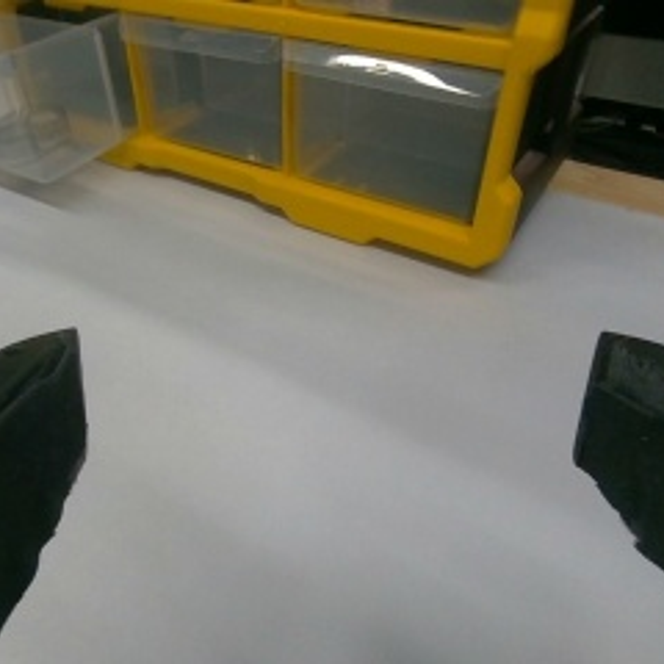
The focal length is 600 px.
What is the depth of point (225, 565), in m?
0.21
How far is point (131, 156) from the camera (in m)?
0.43
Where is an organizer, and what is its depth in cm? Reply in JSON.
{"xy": [374, 112], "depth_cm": 31.6}
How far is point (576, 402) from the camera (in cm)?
26.2
